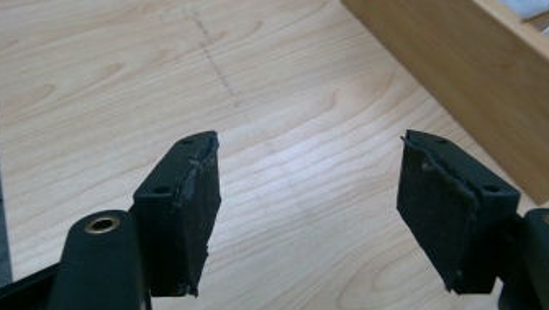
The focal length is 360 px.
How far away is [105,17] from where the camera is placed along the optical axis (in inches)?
12.15

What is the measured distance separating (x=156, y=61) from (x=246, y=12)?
91 millimetres

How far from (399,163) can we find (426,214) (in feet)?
0.46

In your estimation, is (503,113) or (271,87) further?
(271,87)

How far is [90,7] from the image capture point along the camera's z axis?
1.036 ft

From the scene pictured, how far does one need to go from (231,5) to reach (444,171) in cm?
27.8

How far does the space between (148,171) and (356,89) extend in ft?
0.51

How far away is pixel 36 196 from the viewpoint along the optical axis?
8.52 inches

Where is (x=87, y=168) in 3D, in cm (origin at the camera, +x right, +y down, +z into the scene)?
(-11.7, 0.8, 22.6)

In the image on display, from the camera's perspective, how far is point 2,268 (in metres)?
0.90

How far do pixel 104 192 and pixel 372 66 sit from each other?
210 millimetres

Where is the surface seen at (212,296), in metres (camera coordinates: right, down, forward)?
(-0.032, 0.074, 0.184)

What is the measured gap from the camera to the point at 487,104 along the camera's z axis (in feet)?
0.71

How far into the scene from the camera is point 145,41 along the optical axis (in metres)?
0.29

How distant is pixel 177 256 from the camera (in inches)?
3.14

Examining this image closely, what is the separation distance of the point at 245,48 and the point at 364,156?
0.13m

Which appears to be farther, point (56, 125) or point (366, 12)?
point (366, 12)

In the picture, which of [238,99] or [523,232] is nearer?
[523,232]

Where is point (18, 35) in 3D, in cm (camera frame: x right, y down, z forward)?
(-20.6, -9.6, 29.6)

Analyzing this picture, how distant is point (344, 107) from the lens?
0.831 ft

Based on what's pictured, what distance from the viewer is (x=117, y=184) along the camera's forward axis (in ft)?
0.72

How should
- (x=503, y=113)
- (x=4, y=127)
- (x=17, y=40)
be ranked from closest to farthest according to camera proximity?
(x=503, y=113) < (x=4, y=127) < (x=17, y=40)

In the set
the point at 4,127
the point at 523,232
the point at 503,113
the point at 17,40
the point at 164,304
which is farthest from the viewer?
the point at 17,40
